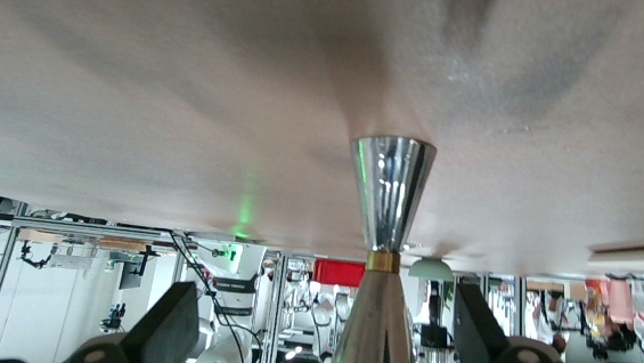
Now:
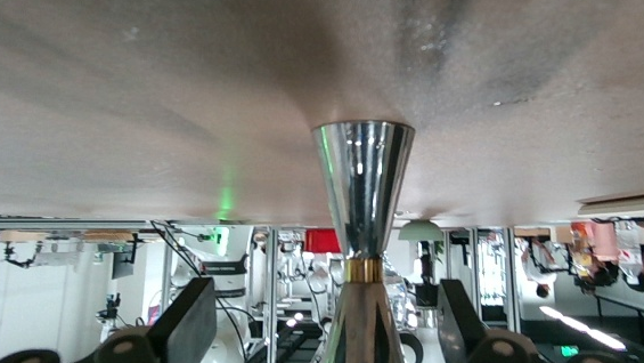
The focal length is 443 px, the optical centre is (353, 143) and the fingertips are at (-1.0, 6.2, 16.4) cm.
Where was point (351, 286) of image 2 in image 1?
[372, 274]
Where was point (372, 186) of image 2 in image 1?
[397, 191]
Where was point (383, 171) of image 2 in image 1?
[407, 182]
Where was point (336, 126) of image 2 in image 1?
[372, 139]
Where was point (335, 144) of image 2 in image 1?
[369, 153]
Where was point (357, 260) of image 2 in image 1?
[379, 253]
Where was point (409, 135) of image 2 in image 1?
[431, 153]
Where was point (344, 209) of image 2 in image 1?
[372, 209]
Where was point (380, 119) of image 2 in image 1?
[408, 136]
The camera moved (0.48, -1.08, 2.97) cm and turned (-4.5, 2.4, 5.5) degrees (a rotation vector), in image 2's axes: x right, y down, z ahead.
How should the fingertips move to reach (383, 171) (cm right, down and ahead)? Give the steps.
Match in image 1: (407, 182)
Lens distortion: small
With the camera's turn undone = (407, 182) rotated by (4.5, -2.4, -5.5) degrees = (390, 143)
Parallax in y = 143 - 171 = -28 px
Pixels from centre = 143 - 143 = 0 px
Depth = (focal length · move down - pixels from centre · move ahead) / parallax = (443 · (-1.08) - 0 · 2.97) / (-28) = (-478.44 - 0) / (-28) = -478.44 / (-28) = 17.1 cm
Right of the camera = (x - centre x) · depth / focal length = (383 - 353) · 17.1 / 443 = 1.2 cm
Down from the camera = (y - centre y) · depth / focal length = (171 - 143) · 17.1 / 443 = 1.1 cm
Offset = (right, down, depth) - fingertips = (1.2, 1.1, 17.1) - (-1.0, 6.2, 16.4) = (2.2, -5.1, 0.7) cm
Between the fingers? no
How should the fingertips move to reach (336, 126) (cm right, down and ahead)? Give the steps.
Match in image 1: (372, 139)
Lens distortion: small
With the camera's turn undone = (372, 139) rotated by (4.5, -2.4, -5.5) degrees = (351, 103)
Parallax in y = 103 - 126 = -23 px
Pixels from centre = 103 - 143 = -40 px
Depth = (focal length · move down - pixels from centre · move ahead) / parallax = (443 · (-1.08) - (-40) · 2.97) / (-23) = (-478.44 - (-118.8)) / (-23) = -359.64 / (-23) = 15.6 cm
Right of the camera = (x - centre x) · depth / focal length = (336 - 353) · 15.6 / 443 = -0.6 cm
Down from the camera = (y - centre y) · depth / focal length = (126 - 143) · 15.6 / 443 = -0.6 cm
Offset = (right, down, depth) - fingertips = (-0.6, -0.6, 15.6) - (-1.0, 6.2, 16.4) = (0.4, -6.8, -0.8) cm
Between the fingers? no
